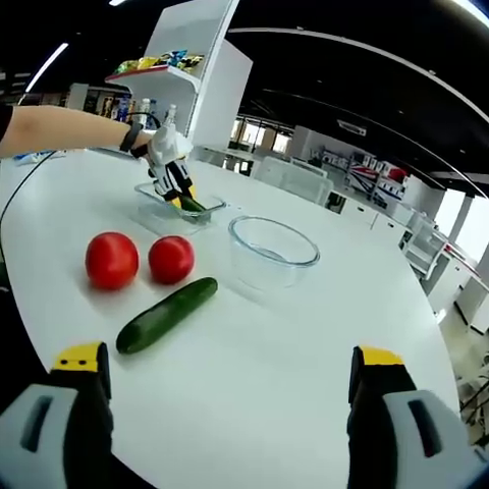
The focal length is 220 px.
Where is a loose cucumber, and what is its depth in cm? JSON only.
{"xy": [167, 315], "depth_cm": 21.4}
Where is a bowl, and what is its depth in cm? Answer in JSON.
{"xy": [274, 248], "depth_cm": 44.0}
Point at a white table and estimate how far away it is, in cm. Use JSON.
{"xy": [300, 346], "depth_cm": 24.8}
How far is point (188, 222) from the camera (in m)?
0.48
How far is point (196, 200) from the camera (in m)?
0.51
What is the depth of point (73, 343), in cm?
16.4
